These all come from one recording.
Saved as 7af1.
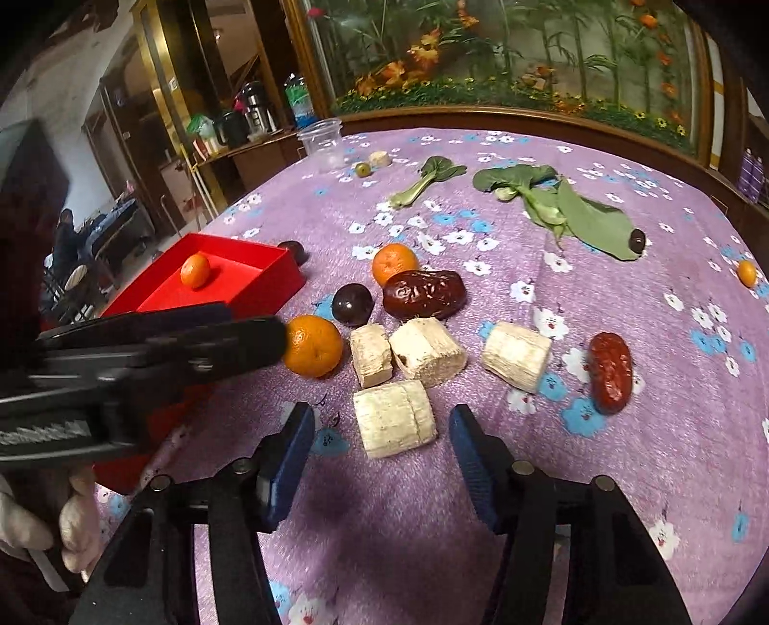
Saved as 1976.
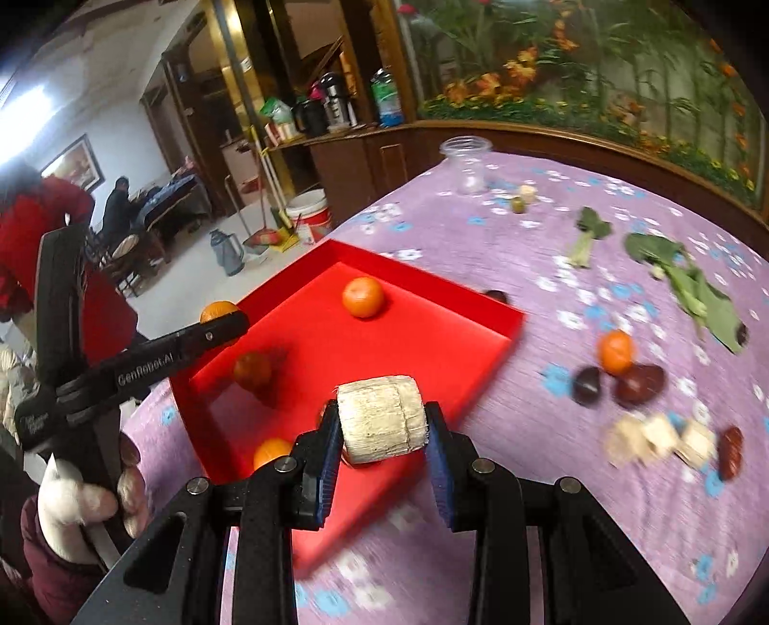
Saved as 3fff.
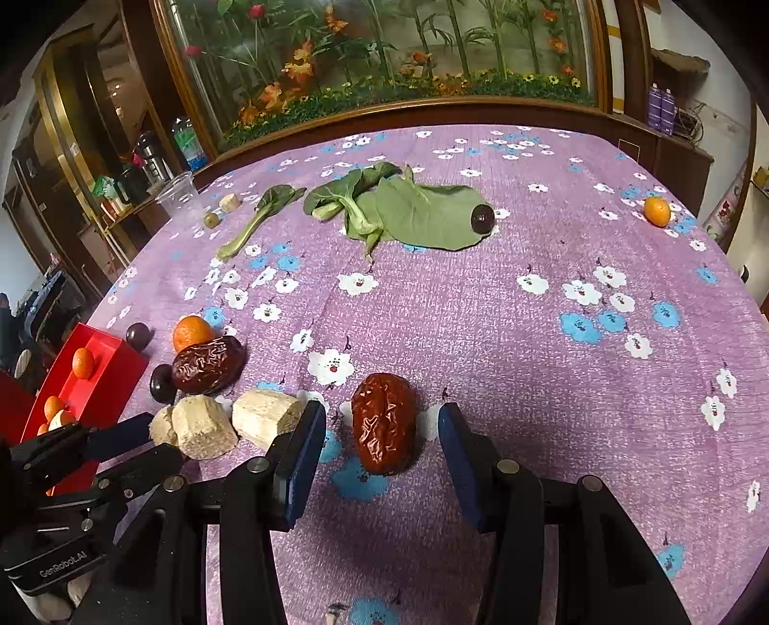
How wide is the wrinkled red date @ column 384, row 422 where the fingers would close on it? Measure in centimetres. I'd put it at 2.6 cm.
